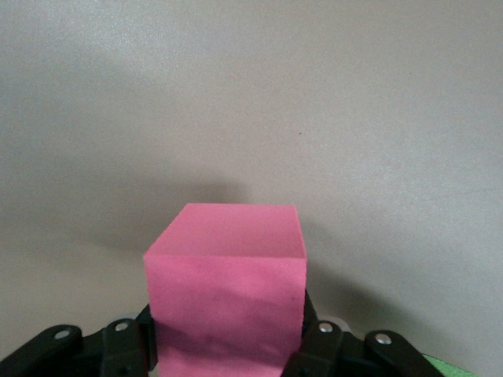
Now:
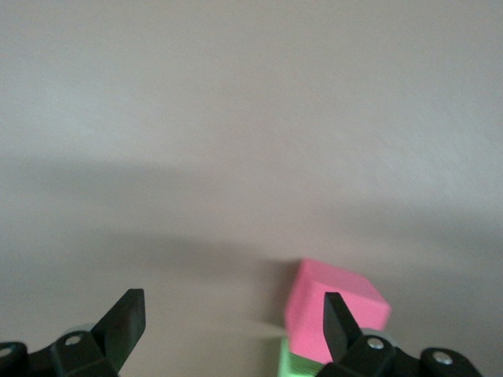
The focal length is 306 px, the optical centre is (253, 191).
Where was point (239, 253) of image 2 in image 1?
[423, 251]
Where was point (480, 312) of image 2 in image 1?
out of view
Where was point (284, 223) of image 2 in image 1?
[486, 236]
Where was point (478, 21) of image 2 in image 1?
out of view
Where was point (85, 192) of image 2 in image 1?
[277, 107]
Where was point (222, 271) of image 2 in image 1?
[395, 265]
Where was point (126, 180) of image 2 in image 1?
[337, 113]
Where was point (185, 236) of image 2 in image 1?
[375, 210]
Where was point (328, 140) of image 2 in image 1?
out of view
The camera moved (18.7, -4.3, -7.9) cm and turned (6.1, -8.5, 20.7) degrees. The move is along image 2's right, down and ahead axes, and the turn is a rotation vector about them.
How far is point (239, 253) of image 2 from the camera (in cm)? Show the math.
Match in image 1: (423, 251)
Lens distortion: small
Corrected for the turn = (423, 251) rotated by (-6.1, 8.5, -20.7) degrees = (509, 212)
Disparity in x = 509 - 239 = 270 px
Pixels from centre = 509 - 253 = 256 px
Depth = (focal length * move right - pixels from centre * move ahead) / disparity = (306 * 18.7 - 256 * (-7.9)) / 270 = (5722.2 - (-2022.4)) / 270 = 7744.6 / 270 = 28.7 cm
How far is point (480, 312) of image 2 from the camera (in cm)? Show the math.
Match in image 1: out of view, so can't triangulate
Depth: about 27.8 cm
